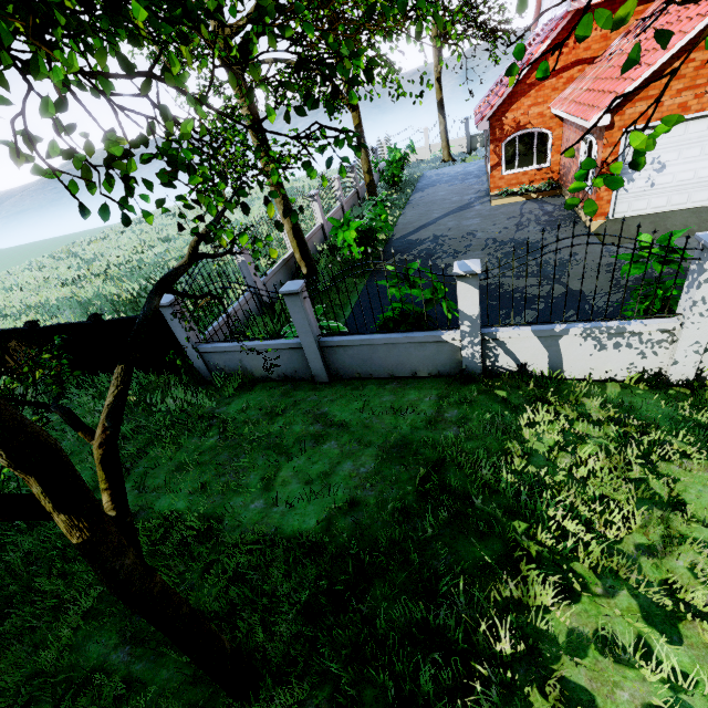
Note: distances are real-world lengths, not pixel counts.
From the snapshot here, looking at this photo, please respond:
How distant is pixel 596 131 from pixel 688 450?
10653 millimetres

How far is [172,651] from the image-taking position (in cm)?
420

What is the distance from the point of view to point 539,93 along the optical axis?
14.6m

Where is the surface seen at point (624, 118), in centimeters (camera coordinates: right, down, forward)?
(758, -659, 992)

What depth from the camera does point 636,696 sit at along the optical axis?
3154mm

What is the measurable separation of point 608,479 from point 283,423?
5372mm

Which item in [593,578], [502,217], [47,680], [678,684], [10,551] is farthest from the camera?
[502,217]

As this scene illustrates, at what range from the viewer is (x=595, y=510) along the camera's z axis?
14.6 feet

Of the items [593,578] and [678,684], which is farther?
[593,578]

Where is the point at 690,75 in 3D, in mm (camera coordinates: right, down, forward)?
(8668, -7159, 9109)

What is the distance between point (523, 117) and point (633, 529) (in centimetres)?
1685

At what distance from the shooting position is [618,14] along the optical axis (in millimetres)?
1845

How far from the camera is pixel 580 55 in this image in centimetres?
1361

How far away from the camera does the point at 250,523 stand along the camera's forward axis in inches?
215

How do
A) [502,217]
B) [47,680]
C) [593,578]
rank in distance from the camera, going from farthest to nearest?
[502,217] → [47,680] → [593,578]

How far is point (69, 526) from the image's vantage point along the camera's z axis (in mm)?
2131

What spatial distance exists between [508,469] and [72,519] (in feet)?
16.5

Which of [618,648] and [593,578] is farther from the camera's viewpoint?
[593,578]

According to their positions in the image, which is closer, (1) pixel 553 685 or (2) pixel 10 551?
(1) pixel 553 685

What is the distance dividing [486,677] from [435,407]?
3.79 meters

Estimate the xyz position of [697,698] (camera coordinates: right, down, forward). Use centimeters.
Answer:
(297, 298, 306)

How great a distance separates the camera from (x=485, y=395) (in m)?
6.56

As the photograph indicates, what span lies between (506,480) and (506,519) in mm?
681
